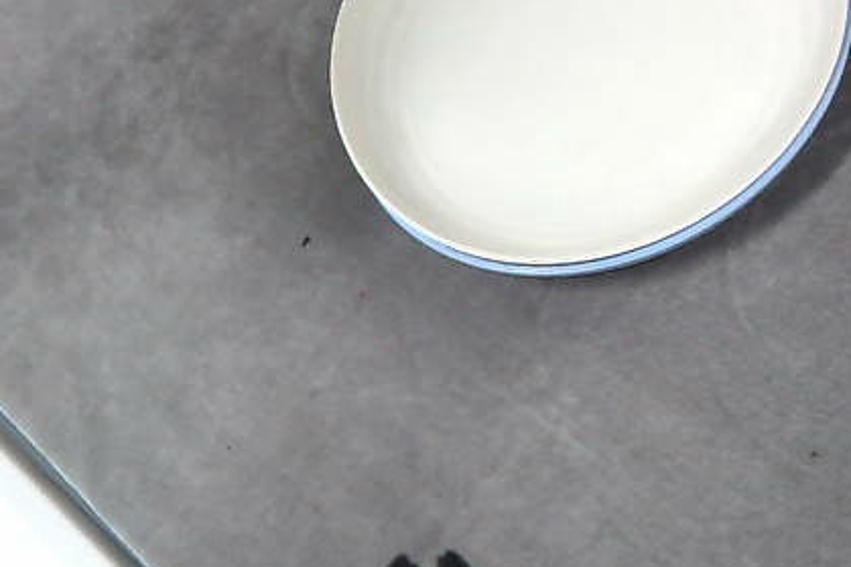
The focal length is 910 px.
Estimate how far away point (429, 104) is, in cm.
40.6
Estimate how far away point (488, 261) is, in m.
0.36
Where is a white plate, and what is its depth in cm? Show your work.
Pixel: (579, 68)
Endpoints: (332, 77), (837, 77)
Span in the image = 837 − 332 = 505 px
Real span ≈ 20.2 cm
Distance from the camera = focal length × real span ÷ span in the image = 910 × 20.2 ÷ 505 = 36.4 cm
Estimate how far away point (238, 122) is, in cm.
45.7
